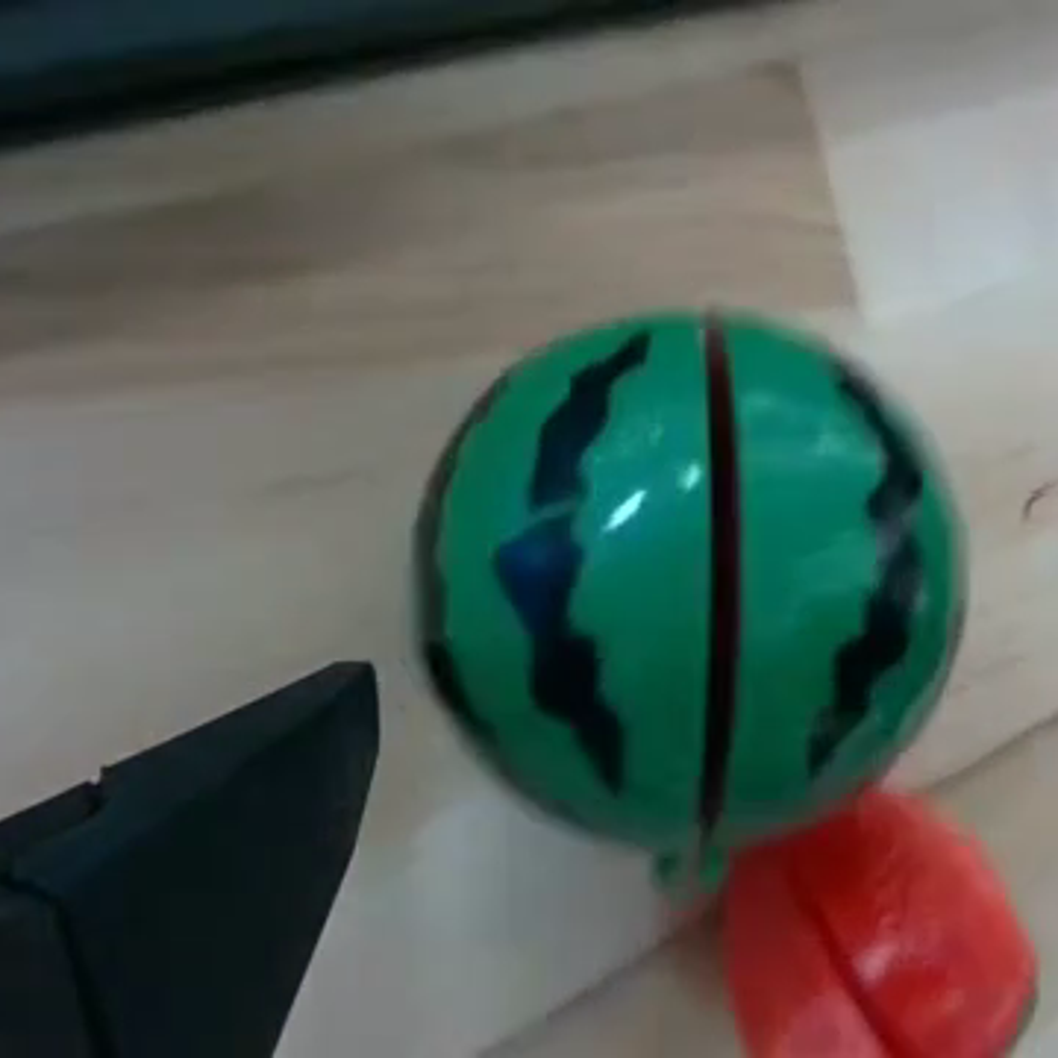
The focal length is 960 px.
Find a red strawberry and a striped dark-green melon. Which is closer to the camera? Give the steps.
Red strawberry: at (877, 927), depth ≈ 12.4 cm
Striped dark-green melon: at (697, 592), depth ≈ 8.7 cm
Depths: 8.7 < 12.4
Answer: striped dark-green melon
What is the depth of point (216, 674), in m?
0.123
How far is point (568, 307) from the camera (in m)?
0.138
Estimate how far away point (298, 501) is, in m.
0.126
